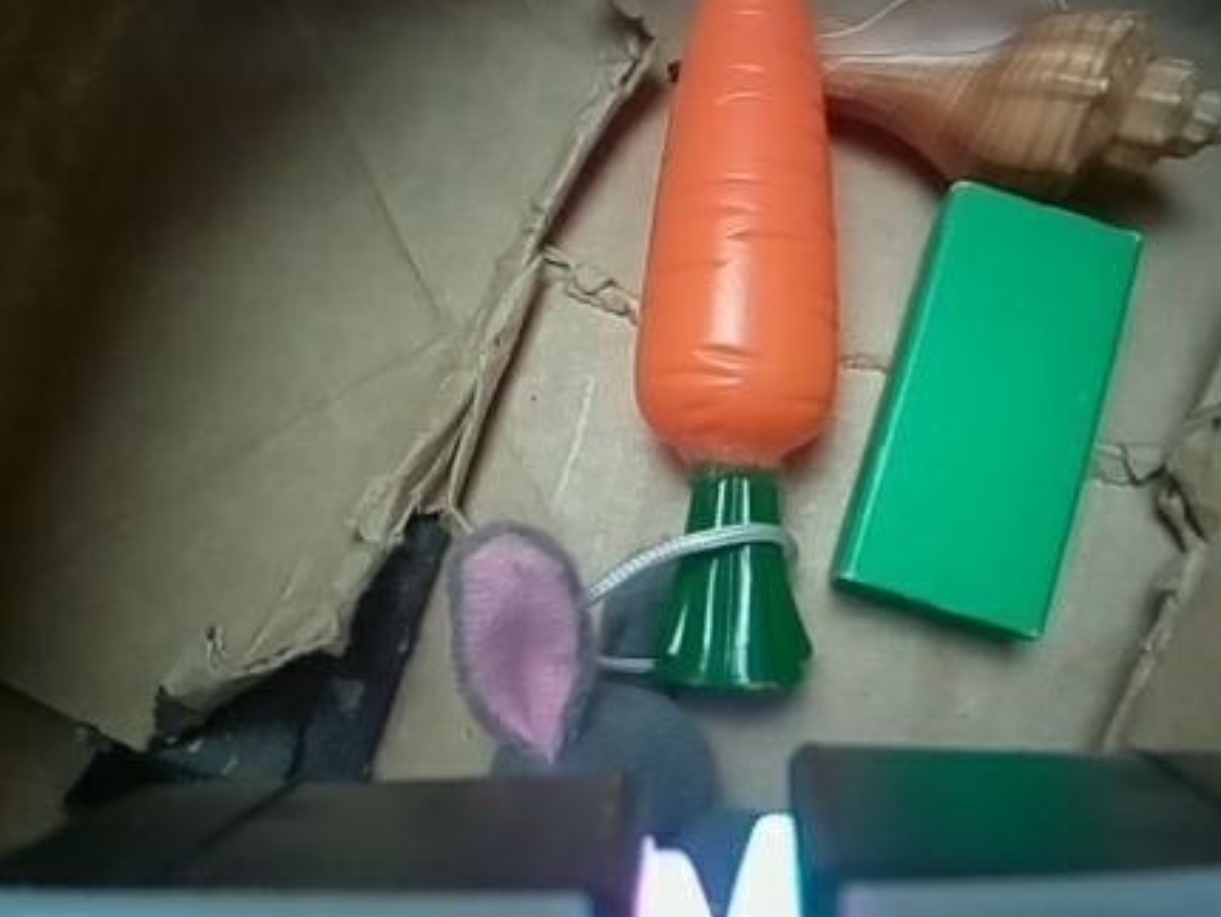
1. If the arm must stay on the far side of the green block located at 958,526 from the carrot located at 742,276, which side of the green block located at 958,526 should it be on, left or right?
right
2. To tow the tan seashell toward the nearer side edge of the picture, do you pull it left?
no
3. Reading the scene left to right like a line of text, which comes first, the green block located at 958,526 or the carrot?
the carrot
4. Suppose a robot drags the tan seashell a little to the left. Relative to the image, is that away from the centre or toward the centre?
toward the centre
